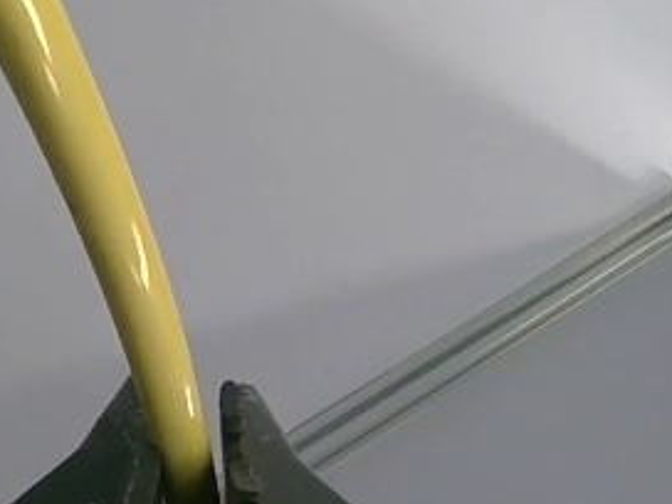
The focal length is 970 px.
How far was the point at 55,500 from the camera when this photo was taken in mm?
94

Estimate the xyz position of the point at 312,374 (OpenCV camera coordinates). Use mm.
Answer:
(-19, 92, 724)

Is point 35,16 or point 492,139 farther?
point 492,139

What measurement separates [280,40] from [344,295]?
0.243 meters

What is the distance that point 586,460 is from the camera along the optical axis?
2.533 feet

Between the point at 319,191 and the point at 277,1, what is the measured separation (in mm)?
146

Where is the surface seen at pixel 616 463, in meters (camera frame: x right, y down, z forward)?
(0.214, 0.164, 0.769)

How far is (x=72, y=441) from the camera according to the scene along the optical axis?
0.587 m

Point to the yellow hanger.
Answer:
(75, 149)

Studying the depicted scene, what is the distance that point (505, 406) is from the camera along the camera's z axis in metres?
0.805

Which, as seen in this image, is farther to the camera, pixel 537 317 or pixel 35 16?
pixel 537 317

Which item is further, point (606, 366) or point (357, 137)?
point (606, 366)

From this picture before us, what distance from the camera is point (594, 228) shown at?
839 millimetres

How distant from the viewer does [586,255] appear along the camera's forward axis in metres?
0.849

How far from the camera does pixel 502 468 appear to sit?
0.774 m

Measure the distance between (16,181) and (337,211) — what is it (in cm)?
22.7

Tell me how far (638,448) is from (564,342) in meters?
0.106

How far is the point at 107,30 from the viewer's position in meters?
0.405
